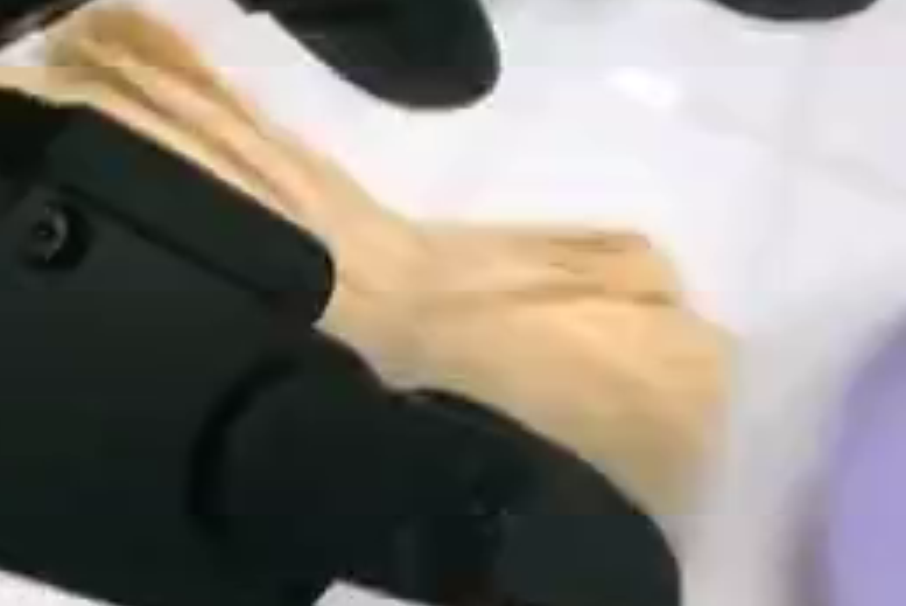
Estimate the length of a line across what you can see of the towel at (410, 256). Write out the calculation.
True span ≈ 20.5 cm
Edge pixels: (40, 71), (725, 414)
Apparent span = √((725 - 40)² + (414 - 71)²) = 766 px
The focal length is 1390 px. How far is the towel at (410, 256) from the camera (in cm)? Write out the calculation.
Distance = focal length · true span / apparent span = 1390 · 20.5 / 766 = 37.2 cm
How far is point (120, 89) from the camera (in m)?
0.375
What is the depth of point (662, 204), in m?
0.403
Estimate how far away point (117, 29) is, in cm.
38.7
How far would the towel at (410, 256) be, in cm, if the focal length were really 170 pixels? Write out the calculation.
Distance = focal length · true span / apparent span = 170 · 20.5 / 766 = 4.5 cm
